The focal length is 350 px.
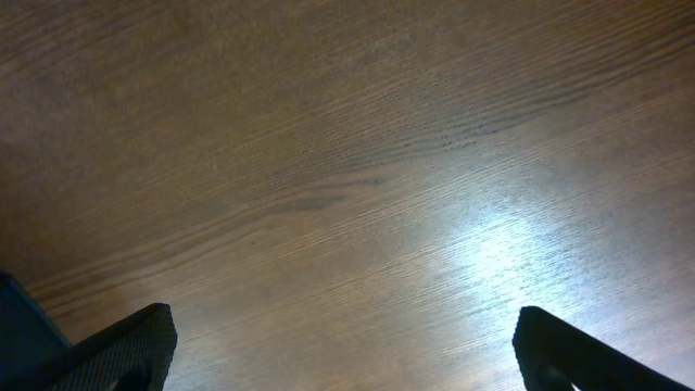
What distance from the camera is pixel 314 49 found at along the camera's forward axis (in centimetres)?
24.8

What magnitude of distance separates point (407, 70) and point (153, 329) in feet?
0.753

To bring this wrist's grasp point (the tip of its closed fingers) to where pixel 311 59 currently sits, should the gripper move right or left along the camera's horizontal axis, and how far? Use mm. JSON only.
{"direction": "left", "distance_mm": 23}

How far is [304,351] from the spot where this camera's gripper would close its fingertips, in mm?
260

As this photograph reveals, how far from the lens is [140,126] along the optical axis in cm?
25.7

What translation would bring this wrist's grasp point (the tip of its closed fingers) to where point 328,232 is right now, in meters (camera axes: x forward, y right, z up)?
(0.196, -0.013, 0.003)

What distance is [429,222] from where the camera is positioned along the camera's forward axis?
0.962 ft

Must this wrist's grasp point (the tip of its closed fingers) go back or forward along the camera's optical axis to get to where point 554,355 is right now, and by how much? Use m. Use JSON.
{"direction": "back", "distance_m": 0.017}

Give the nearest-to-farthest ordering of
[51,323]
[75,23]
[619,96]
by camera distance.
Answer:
[75,23] → [619,96] → [51,323]

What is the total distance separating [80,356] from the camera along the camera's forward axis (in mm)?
64

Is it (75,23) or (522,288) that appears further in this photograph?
(522,288)

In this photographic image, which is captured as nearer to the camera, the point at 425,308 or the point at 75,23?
the point at 75,23

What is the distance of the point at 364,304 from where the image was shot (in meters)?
0.314

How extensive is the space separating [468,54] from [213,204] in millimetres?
224

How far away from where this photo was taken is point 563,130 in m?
0.275

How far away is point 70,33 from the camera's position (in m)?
0.236

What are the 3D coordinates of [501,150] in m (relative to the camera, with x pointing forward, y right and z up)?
(0.277, 0.124, 0.035)

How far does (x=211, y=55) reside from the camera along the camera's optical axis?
245 mm

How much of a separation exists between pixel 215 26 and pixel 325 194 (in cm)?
14.3

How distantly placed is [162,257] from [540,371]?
0.938 ft

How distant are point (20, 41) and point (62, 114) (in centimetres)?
5.0

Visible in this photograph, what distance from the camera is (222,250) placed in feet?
0.954

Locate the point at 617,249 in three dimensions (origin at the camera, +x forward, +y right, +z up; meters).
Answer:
(0.311, 0.243, -0.049)

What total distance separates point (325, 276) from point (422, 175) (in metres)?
0.119

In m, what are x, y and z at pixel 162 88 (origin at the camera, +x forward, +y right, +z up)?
(0.250, -0.130, 0.076)

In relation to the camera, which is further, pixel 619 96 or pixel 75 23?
pixel 619 96

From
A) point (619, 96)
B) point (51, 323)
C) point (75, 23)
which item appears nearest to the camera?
point (75, 23)
